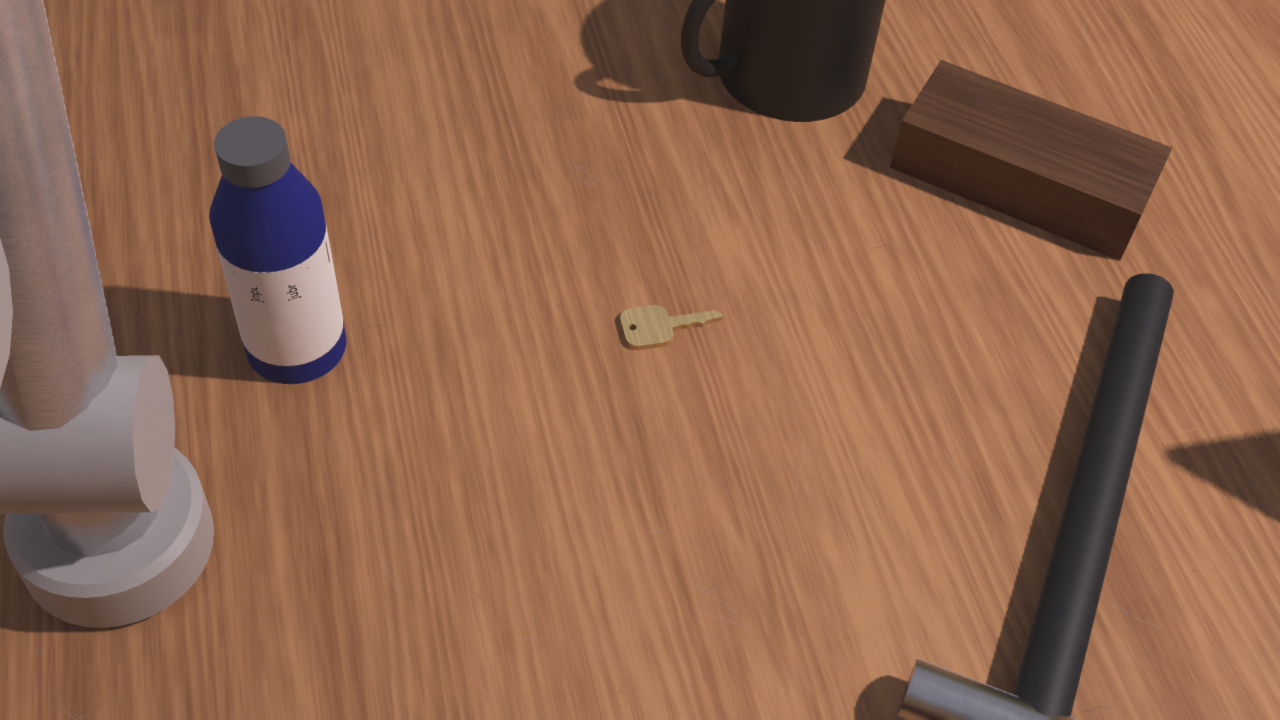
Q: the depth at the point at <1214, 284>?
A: 0.785 meters
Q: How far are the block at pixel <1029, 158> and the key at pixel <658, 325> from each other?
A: 0.223 meters
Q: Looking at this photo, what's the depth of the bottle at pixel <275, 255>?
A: 0.642 meters
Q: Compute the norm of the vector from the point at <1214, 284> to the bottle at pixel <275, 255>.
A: 0.491 meters
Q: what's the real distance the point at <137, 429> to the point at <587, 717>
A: 0.219 meters
